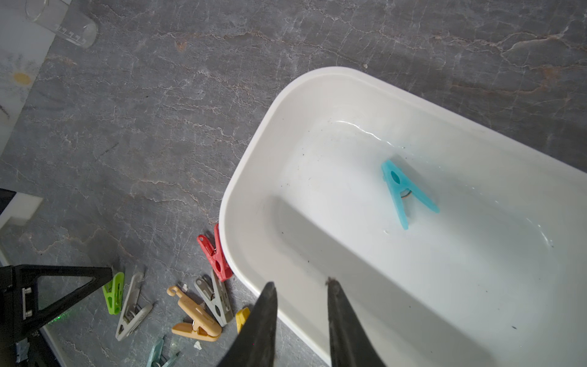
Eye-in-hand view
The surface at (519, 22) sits 17.2 cm from the camera.
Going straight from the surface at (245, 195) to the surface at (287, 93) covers 8.0 cm.
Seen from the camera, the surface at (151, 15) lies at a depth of 30.4 cm.
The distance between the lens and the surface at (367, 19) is 21.0 cm.
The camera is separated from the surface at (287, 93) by 15.5 cm.
